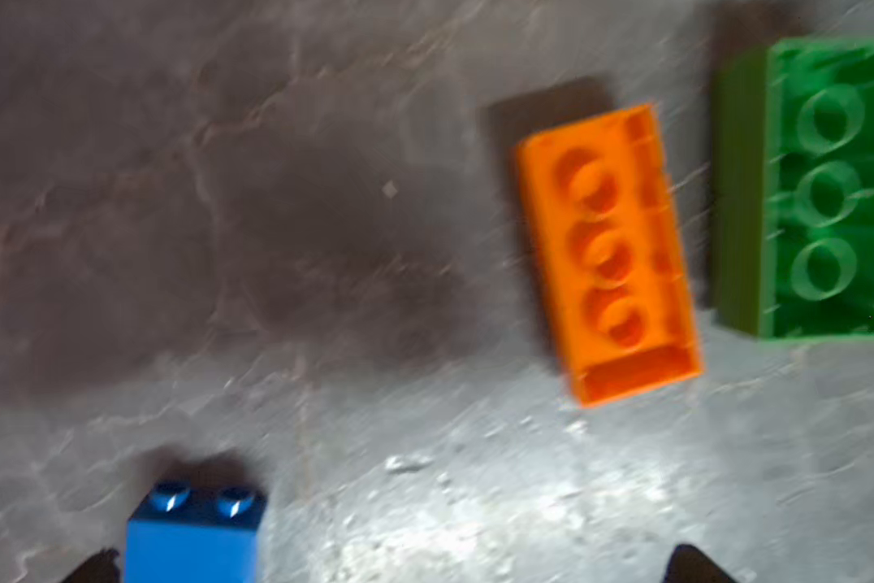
With pixel rows counted downward from the top edge, which has the smaller row number, the blue lego at pixel (190, 563) or the green lego at pixel (807, 116)? The green lego.
If you sort the green lego at pixel (807, 116) and the blue lego at pixel (190, 563) by negative x ascending, which is at index 0, the blue lego at pixel (190, 563) or the green lego at pixel (807, 116)? The green lego.
If the green lego at pixel (807, 116) drifted to the left in the image and the orange lego at pixel (590, 167) didn't move, would the two get closer horizontally? Yes.
If the image were flipped horizontally, which would be further left, the orange lego at pixel (590, 167) or the blue lego at pixel (190, 563)? The orange lego.
